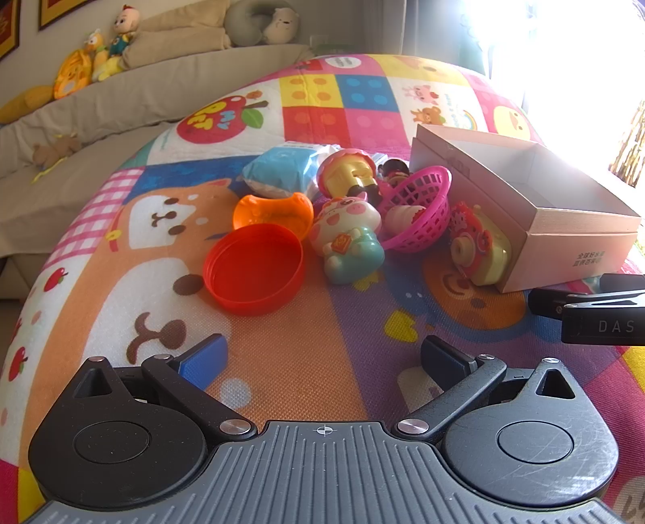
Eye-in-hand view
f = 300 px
How far off is the spot at (x=264, y=346) from whoever took this picture?
[A] 15.9 centimetres
[B] 10.5 centimetres
[C] 6.9 centimetres
=> A
The spot at (x=365, y=262) is how far from the camera?
[A] 18.0 centimetres
[B] 7.3 centimetres
[C] 11.4 centimetres
[D] 4.6 centimetres
=> A
Between the spot at (x=285, y=167) and the spot at (x=165, y=117), which is further from where the shot was taken?
[A] the spot at (x=285, y=167)
[B] the spot at (x=165, y=117)
=> B
